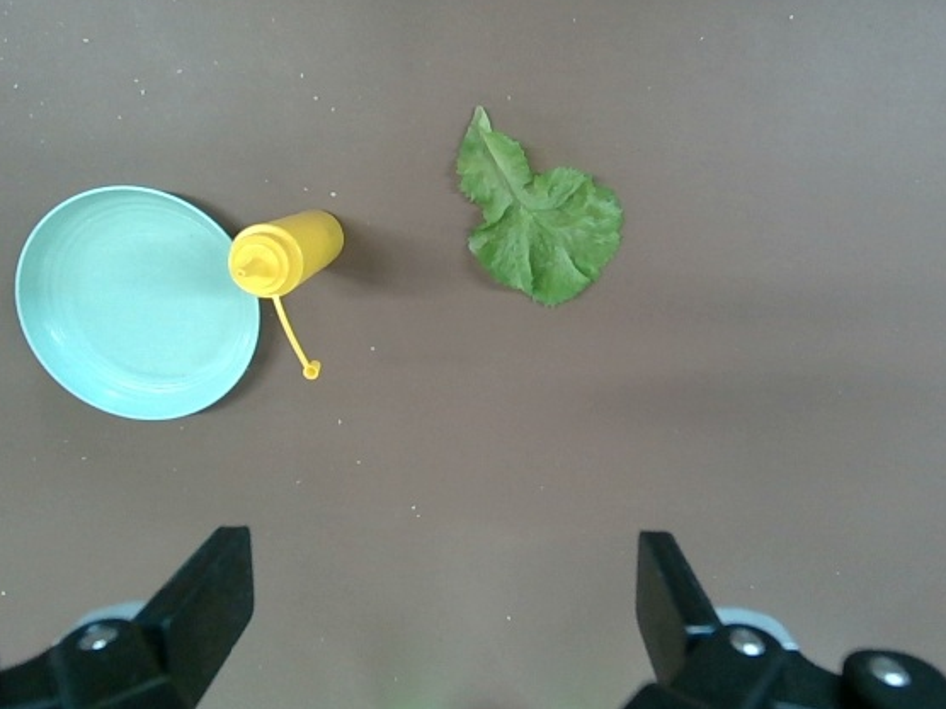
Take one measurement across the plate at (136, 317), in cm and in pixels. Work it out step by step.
True size ≈ 19.8 cm
Edge pixels: (87, 193), (183, 416)
Size in pixels = √((183 − 87)² + (416 − 193)²) = 243 px
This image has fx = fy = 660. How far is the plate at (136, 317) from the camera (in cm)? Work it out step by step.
Distance from the camera = focal length × true size ÷ size in pixels = 660 × 19.8 ÷ 243 = 53.8 cm
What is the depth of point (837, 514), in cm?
62.2
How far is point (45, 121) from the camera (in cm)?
52.7
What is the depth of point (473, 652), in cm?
65.3
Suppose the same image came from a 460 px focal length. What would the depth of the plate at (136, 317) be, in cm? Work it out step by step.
Distance from the camera = focal length × true size ÷ size in pixels = 460 × 19.8 ÷ 243 = 37.5 cm
